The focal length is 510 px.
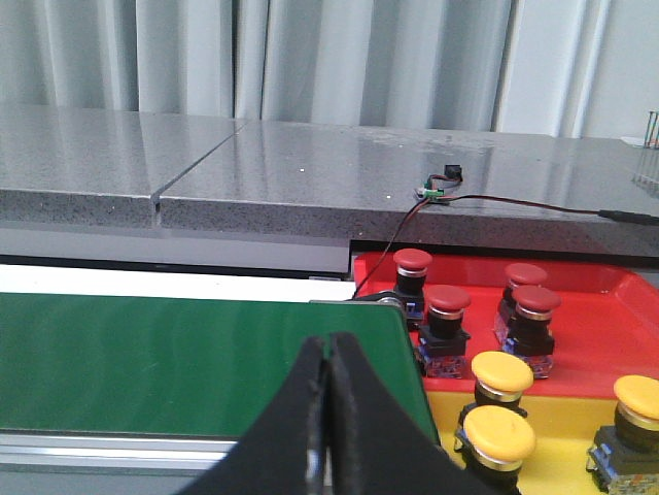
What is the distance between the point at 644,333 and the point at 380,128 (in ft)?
2.382

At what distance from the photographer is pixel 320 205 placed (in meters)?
0.567

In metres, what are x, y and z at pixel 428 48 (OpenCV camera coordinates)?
(0.231, -0.420, 1.149)

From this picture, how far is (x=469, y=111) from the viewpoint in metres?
1.194

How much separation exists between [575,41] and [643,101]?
21.3 cm

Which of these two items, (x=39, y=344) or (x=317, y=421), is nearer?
(x=317, y=421)

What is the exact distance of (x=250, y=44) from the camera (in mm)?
1118

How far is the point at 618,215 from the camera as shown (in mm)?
567

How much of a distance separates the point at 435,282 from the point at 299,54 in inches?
29.91

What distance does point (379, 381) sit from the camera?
91 mm

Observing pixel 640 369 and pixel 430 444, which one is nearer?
pixel 430 444

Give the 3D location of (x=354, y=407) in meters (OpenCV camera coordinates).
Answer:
(0.005, 0.028, 0.082)

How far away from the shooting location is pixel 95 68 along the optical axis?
46.60 inches

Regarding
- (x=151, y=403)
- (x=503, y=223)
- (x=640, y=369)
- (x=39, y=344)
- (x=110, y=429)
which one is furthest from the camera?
(x=503, y=223)

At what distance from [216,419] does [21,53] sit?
122.3 centimetres

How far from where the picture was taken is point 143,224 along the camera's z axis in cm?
57.7

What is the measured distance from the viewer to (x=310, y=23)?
45.61 inches

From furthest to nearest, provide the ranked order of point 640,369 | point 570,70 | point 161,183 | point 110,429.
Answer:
1. point 570,70
2. point 161,183
3. point 640,369
4. point 110,429

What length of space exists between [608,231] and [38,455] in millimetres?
564

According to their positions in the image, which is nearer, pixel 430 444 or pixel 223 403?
pixel 430 444

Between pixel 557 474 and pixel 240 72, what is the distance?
102.1 cm

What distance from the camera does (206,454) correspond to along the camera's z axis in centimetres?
27.0

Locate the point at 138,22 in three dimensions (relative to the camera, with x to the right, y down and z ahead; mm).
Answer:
(-408, -463, 1112)
